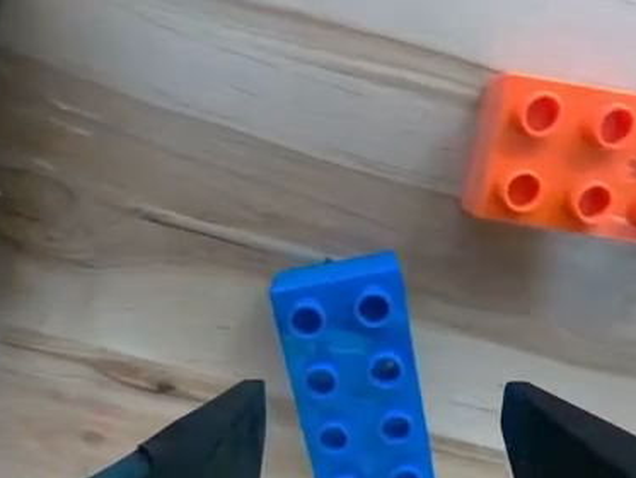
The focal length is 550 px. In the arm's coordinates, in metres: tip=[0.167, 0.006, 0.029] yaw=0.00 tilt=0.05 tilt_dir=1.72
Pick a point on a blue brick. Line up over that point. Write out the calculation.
Blue brick: pixel (355, 384)
Where the gripper would land: (385, 357)
Offset right in the image: about -0.007 m
Offset up in the image: about -0.008 m
Image right, in the arm's axes = (cos(yaw), sin(yaw)) = (cos(0.00), sin(0.00)) = (1.000, 0.000)
Image up, in the arm's axes = (-sin(yaw), cos(yaw)) = (0.000, 1.000)
Move = offset right * image right + offset up * image up = -0.007 * (1.000, 0.000) + (-0.008) * (0.000, 1.000) = (-0.007, -0.008) m
Goal = tip + move = (0.167, 0.006) + (-0.007, -0.008) = (0.160, -0.002) m
Distance to move = sqrt((-0.007)^2 + (-0.008)^2) = 0.011 m
Lined up before moving (within 0.02 m)? 0.011 < 0.02, so yes
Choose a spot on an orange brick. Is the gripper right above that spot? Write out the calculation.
Orange brick: pixel (628, 163)
Where the gripper would land: (385, 357)
Offset right in the image: about 0.053 m
Offset up in the image: about 0.046 m
Image right, in the arm's axes = (cos(yaw), sin(yaw)) = (cos(0.00), sin(0.00)) = (1.000, 0.000)
Image up, in the arm's axes = (-sin(yaw), cos(yaw)) = (0.000, 1.000)
Move = offset right * image right + offset up * image up = 0.053 * (1.000, 0.000) + 0.046 * (0.000, 1.000) = (0.053, 0.046) m
Goal = tip + move = (0.167, 0.006) + (0.053, 0.046) = (0.220, 0.052) m
Distance to move = sqrt(0.053^2 + 0.046^2) = 0.070 m
Lined up (within 0.02 m)? 0.070 >= 0.02, so no
